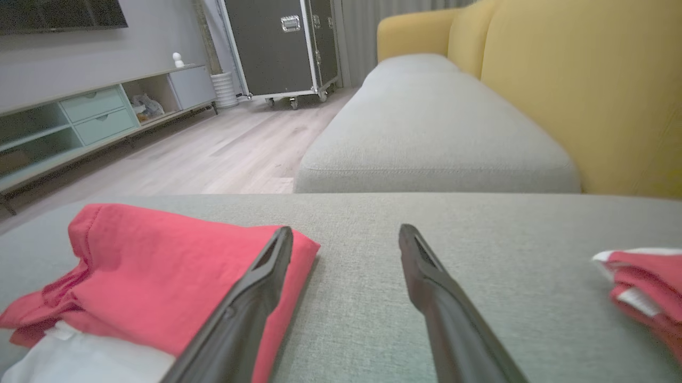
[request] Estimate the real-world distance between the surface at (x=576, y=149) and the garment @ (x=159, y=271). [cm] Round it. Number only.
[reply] 69
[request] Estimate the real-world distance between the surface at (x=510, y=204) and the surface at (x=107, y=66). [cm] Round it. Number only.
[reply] 292
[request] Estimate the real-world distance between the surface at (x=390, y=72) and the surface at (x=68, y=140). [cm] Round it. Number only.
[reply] 207
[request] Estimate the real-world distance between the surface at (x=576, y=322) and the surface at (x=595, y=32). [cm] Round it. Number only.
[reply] 59
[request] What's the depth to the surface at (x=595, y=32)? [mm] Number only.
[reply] 454
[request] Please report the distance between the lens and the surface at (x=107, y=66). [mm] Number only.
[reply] 2003
